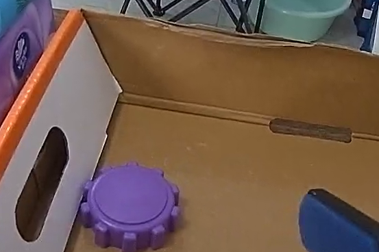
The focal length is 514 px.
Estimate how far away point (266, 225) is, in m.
0.275
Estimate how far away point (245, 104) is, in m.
0.331
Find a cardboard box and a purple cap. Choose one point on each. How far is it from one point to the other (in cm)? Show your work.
Cardboard box: pixel (312, 91), depth ≈ 31.4 cm
Purple cap: pixel (133, 207), depth ≈ 26.0 cm
Gap in the image plane ≈ 12.8 cm
Depth gap = 31.4 - 26.0 = 5.4 cm
Distance = √(gap in the image plane² + depth gap²) = √(12.8² + 5.4²) = 13.9 cm
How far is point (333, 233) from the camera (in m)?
0.115
